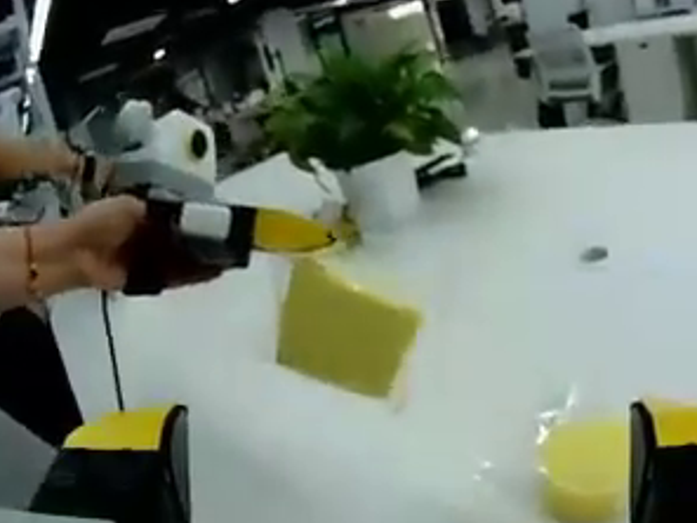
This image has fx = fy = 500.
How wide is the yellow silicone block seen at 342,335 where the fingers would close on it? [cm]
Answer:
Around 8.3 centimeters.
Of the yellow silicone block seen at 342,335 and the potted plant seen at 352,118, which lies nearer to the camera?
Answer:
The yellow silicone block.
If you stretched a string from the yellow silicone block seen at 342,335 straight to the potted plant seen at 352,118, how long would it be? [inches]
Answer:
Around 23.2 inches.
